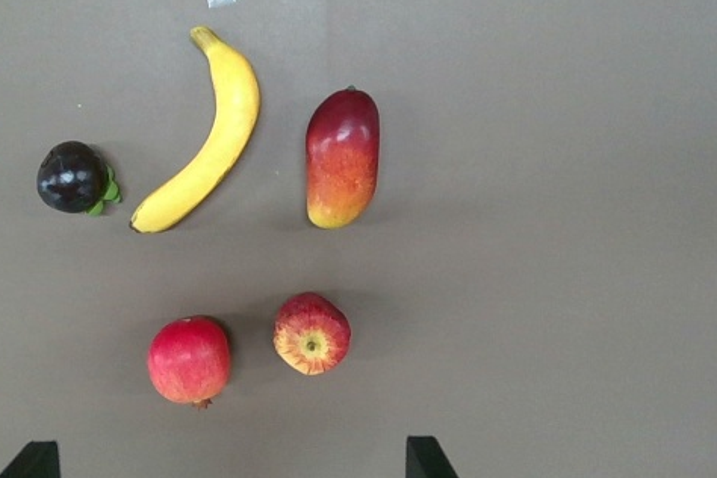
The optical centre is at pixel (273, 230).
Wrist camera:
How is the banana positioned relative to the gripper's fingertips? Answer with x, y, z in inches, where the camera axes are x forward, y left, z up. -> (13.7, 2.6, 3.8)
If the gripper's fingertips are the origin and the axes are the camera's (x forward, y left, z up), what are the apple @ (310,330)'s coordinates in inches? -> (13.9, -1.7, -1.0)
